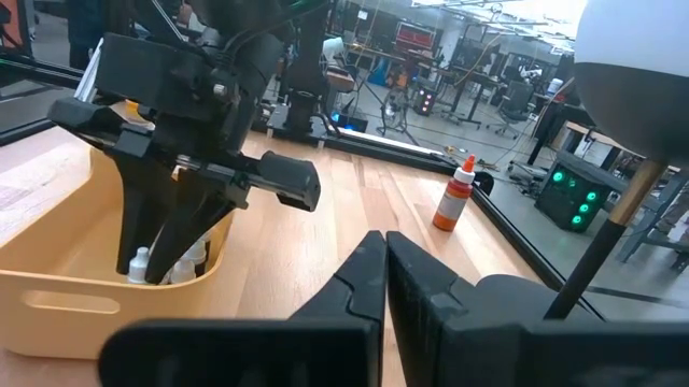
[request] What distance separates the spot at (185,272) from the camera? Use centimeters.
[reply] 25.8 centimeters
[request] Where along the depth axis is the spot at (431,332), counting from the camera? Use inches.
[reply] 2.6 inches
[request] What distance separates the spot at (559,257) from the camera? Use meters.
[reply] 2.297 meters
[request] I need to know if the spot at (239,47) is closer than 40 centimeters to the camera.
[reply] Yes
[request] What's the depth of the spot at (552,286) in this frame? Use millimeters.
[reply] 459 millimeters
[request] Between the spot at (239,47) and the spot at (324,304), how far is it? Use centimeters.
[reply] 20.7 centimeters
